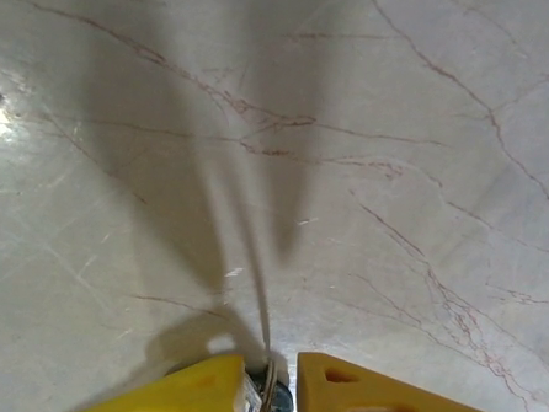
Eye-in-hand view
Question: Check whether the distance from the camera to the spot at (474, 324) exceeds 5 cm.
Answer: Yes

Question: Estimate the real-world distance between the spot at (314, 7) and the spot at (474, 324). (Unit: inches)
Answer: roughly 3.0 in

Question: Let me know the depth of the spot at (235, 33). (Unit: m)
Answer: It's 0.062 m away.

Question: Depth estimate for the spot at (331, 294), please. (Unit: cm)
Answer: 9.3 cm.

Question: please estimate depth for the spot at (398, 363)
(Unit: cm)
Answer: About 10.9 cm from the camera.

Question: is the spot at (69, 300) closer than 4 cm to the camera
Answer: No

